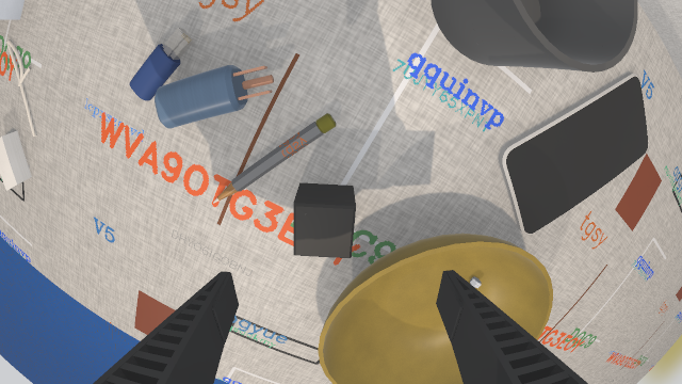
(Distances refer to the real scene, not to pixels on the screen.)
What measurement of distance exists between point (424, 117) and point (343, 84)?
5.0 centimetres

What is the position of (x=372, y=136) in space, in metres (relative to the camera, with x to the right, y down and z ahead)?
(0.018, -0.032, 0.176)

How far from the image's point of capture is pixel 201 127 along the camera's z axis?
0.565 feet

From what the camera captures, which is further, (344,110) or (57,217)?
(57,217)

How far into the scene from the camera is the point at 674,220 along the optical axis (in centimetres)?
20.7

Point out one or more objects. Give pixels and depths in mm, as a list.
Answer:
- pencil (279,155): 171 mm
- phone (574,154): 172 mm
- plug (160,64): 143 mm
- charger (207,95): 139 mm
- block (324,220): 160 mm
- bowl (407,315): 224 mm

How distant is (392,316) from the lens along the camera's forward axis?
0.224 metres

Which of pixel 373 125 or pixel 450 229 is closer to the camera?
pixel 373 125

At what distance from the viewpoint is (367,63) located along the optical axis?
0.161m

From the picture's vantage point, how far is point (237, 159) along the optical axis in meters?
0.180

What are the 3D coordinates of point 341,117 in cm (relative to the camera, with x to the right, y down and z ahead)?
(0.0, -4.2, 17.2)

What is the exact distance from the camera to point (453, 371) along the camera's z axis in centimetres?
21.8

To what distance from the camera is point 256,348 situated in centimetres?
24.4

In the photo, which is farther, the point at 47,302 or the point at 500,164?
the point at 47,302

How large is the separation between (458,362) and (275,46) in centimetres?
16.9

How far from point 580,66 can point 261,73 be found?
6.12 inches

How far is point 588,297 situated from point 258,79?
35.5cm

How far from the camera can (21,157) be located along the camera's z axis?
0.553 feet
